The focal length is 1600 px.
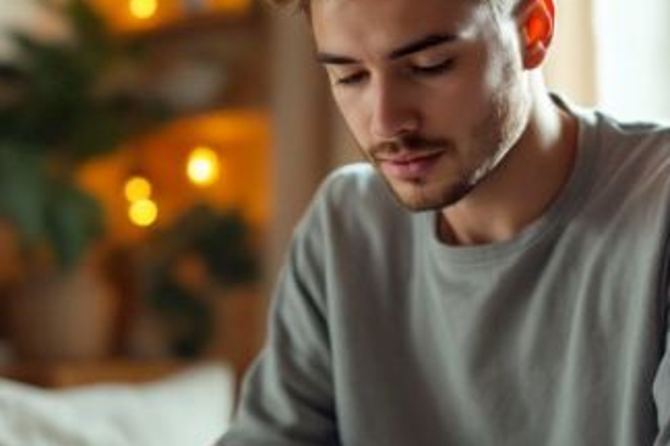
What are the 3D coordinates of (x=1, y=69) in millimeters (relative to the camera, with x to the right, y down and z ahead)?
(-769, -354, 3684)

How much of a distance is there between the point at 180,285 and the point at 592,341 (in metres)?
2.03

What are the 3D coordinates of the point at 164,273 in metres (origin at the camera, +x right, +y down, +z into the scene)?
(-0.38, 0.11, 3.51)

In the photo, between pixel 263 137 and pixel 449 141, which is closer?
pixel 449 141

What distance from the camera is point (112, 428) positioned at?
2.80m

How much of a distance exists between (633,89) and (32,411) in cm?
117

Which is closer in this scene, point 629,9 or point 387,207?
point 387,207

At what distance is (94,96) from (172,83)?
7.3 inches

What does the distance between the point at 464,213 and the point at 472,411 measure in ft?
0.72

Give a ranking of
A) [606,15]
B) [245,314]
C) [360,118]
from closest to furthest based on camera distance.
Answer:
[360,118]
[606,15]
[245,314]

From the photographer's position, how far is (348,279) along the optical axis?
5.92 ft

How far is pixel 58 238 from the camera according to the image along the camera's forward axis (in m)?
3.39

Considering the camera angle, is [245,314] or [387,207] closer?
[387,207]

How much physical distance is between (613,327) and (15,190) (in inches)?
79.0

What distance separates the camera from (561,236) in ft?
5.37

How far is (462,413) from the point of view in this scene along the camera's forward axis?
1673mm

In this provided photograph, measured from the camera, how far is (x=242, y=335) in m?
3.67

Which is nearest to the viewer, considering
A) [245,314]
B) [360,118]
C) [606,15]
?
[360,118]

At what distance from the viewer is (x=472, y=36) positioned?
1582mm

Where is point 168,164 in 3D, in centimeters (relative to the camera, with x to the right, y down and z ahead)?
(-40, -14, 386)

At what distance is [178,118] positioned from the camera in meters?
3.67

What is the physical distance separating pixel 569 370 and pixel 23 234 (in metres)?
1.96

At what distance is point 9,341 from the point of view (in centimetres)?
362
